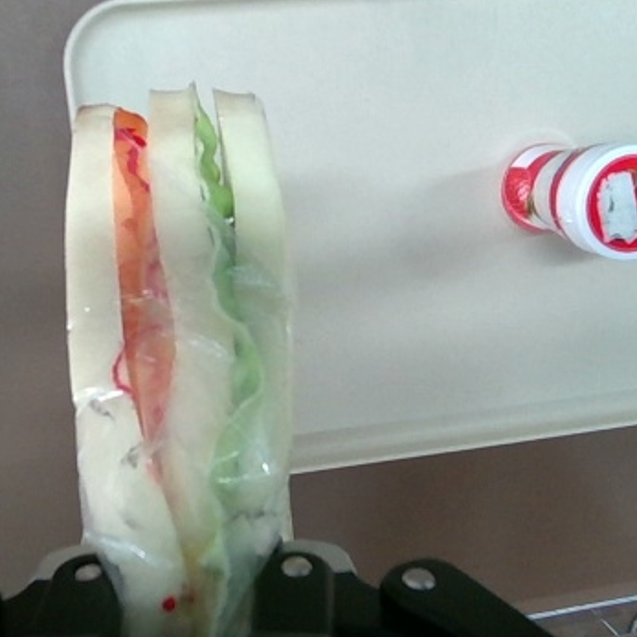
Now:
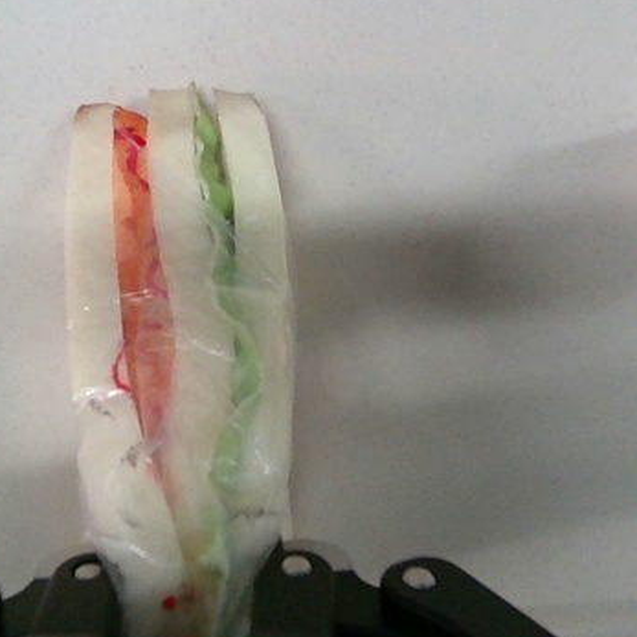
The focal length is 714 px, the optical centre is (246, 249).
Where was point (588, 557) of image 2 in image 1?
[472, 387]
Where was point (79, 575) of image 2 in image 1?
on the gripper
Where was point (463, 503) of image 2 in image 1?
[409, 360]
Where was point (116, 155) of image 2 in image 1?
moved
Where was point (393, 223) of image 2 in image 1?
[373, 213]
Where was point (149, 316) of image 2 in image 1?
moved
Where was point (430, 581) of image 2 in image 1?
on the gripper
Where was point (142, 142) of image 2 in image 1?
moved
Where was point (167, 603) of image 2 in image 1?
moved
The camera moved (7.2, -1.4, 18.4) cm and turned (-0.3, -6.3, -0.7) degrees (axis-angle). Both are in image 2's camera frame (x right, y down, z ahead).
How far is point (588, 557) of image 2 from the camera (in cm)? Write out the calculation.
In image 1: (472, 387)
Lens distortion: small
With the camera's turn undone = (472, 387) rotated by (0.3, 6.3, 0.7) degrees = (560, 392)
Parallax in y = 392 - 557 = -165 px
Pixels from centre = 392 - 249 = 143 px
Depth = (focal length · move down - pixels from centre · move ahead) / parallax = (714 · (-1.4) - 143 · 18.4) / (-165) = (-999.6 - 2631.2) / (-165) = -3630.8 / (-165) = 22.0 cm
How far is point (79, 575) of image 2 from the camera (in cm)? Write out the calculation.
In image 1: it moves with the camera, so can't triangulate
Estimated depth ≈ 11.3 cm
